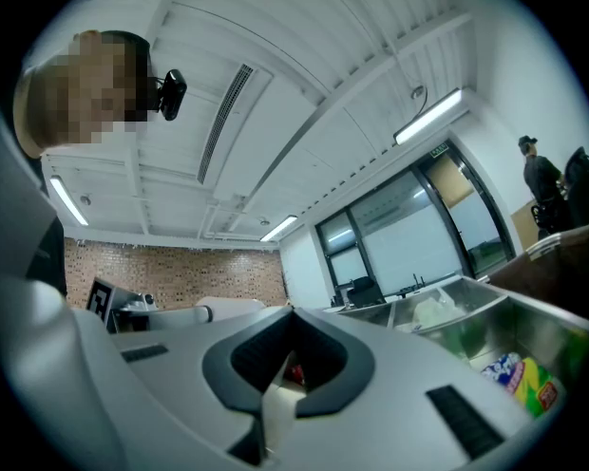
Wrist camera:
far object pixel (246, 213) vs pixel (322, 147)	Pixel (246, 213).
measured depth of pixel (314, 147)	1.98 metres.
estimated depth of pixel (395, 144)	2.13 metres.
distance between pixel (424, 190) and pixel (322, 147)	2.16 metres.
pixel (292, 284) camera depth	3.87 metres.
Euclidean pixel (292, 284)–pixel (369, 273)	2.05 metres.
